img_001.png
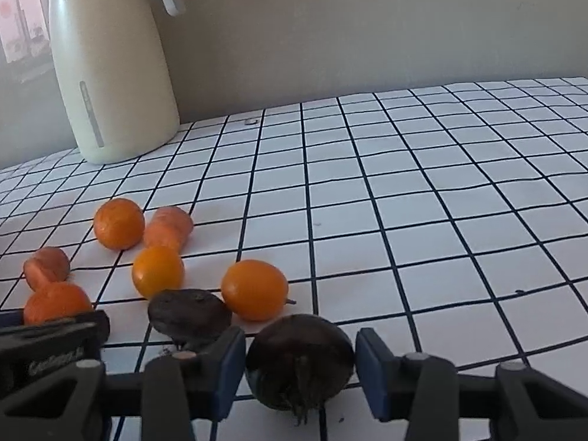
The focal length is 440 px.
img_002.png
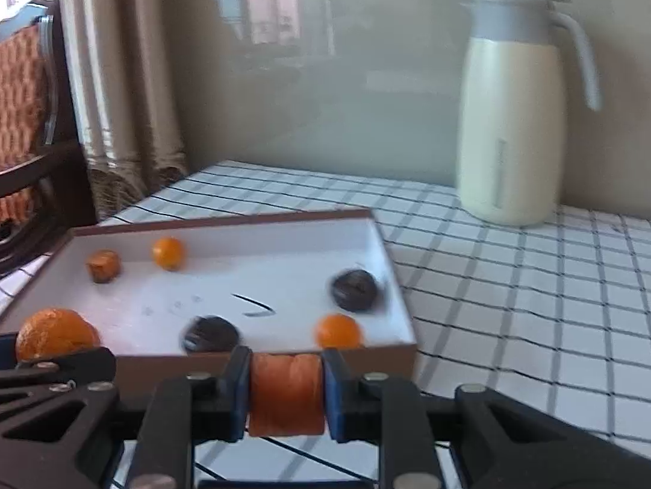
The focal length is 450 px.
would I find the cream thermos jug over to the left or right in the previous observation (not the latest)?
Left
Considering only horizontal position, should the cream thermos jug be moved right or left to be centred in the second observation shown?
Left
